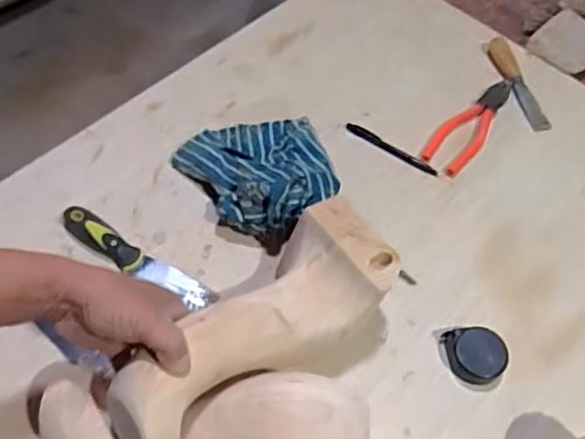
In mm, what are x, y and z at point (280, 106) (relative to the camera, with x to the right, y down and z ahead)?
(-16, -150, 804)

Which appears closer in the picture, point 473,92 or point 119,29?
point 473,92

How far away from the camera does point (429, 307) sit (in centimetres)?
65.9

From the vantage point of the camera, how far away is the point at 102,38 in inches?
71.49

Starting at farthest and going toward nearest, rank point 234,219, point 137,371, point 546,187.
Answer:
point 546,187 > point 234,219 > point 137,371

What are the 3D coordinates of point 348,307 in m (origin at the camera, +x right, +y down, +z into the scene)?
(0.051, 0.081, 0.560)

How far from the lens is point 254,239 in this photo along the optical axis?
2.285 feet

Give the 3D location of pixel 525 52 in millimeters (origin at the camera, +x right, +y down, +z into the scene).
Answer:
(338, -242, 880)

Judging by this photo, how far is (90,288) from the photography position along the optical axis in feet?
1.515

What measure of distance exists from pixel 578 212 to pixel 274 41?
0.472m

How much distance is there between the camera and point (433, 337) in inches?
25.31

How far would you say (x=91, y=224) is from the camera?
66.9 cm

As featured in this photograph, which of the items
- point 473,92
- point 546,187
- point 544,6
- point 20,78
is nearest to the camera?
point 546,187

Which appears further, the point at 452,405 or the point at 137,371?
the point at 452,405

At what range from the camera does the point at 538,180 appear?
768mm

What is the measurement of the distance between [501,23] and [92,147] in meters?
0.641

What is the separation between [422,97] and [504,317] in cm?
32.8

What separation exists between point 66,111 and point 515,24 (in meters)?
1.240

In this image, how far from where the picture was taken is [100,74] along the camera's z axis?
5.808ft

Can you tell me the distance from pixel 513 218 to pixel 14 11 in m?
1.688

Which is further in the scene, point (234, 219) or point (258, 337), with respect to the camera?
point (234, 219)

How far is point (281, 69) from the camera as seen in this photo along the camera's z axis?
84.7cm

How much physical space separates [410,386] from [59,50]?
5.160 ft
